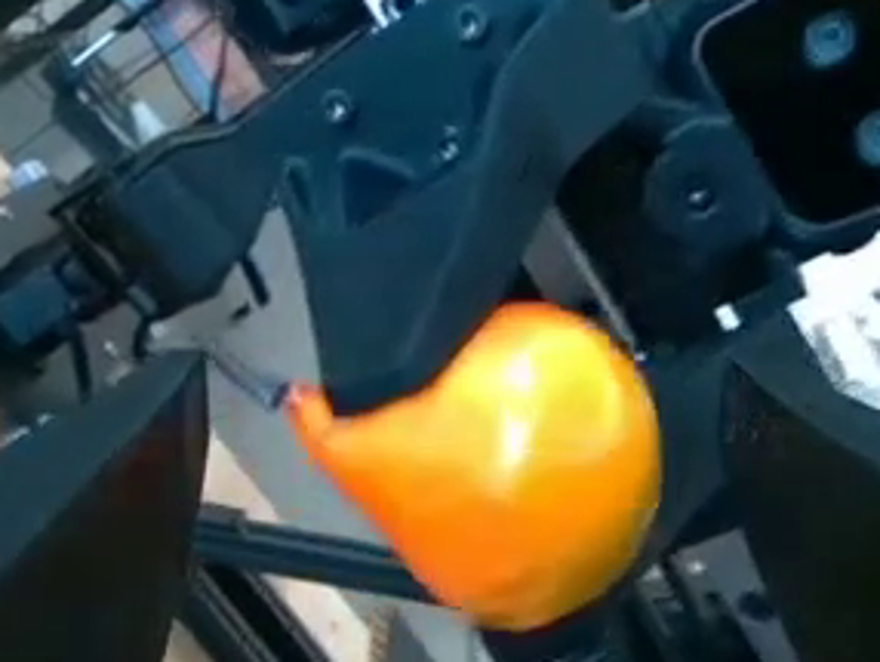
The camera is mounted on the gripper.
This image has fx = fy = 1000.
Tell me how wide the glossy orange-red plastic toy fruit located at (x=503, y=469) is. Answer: roughly 3.2 cm
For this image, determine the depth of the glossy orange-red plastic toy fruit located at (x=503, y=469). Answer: The camera is 9.6 cm from the glossy orange-red plastic toy fruit located at (x=503, y=469).
